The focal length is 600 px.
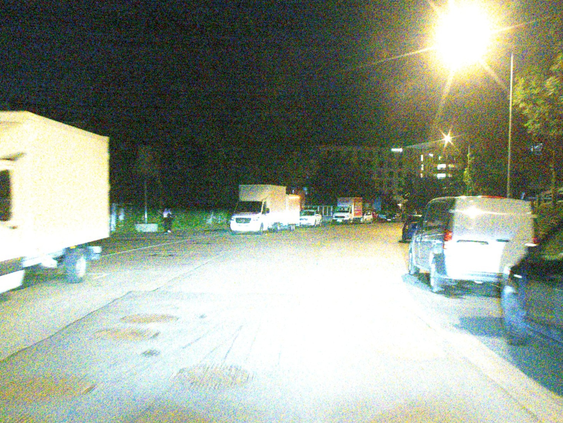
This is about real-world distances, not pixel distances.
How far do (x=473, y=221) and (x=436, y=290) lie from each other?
1534 millimetres

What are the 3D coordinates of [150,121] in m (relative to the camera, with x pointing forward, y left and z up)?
(37.23, 8.16, 5.30)

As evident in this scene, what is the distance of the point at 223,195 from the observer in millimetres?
45872

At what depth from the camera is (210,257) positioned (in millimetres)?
20496

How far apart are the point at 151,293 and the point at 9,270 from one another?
303 centimetres

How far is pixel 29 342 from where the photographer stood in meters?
7.15

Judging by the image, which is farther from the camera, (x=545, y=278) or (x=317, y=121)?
(x=317, y=121)

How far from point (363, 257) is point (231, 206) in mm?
22898

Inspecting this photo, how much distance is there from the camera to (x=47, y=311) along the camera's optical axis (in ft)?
30.7

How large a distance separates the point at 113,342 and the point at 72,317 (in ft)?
6.31

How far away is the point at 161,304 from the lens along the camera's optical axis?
1015 centimetres

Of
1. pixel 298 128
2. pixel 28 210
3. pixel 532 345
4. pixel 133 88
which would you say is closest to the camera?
pixel 532 345

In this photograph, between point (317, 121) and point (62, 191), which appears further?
point (317, 121)

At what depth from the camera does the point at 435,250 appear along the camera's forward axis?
1213 centimetres

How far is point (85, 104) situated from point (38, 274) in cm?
2679

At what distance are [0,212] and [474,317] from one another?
7.54 meters

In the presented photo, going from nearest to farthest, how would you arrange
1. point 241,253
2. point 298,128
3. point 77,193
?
1. point 77,193
2. point 241,253
3. point 298,128

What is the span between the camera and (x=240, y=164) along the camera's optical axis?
1852 inches

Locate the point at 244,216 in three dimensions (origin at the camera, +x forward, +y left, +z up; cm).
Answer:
(3843, 241, -31)

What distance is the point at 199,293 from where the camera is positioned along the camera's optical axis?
11601 mm

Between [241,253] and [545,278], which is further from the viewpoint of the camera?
[241,253]

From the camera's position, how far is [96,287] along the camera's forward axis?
12430mm

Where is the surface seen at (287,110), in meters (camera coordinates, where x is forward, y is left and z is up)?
(53.77, -0.50, 8.63)
